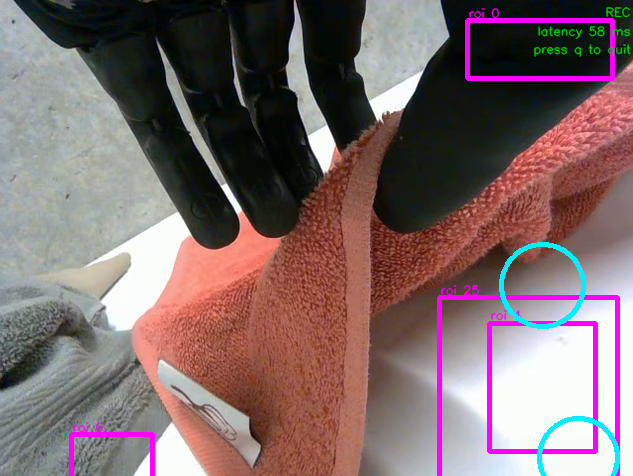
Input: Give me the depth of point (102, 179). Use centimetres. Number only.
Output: 58.5
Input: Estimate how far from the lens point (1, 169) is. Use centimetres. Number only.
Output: 52.0
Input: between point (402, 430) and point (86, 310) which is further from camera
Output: point (86, 310)
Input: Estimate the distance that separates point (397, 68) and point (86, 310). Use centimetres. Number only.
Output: 78.5
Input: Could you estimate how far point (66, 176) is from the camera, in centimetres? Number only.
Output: 56.0
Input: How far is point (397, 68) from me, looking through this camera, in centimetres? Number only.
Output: 85.0
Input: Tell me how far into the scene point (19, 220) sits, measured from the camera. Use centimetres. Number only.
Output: 54.0
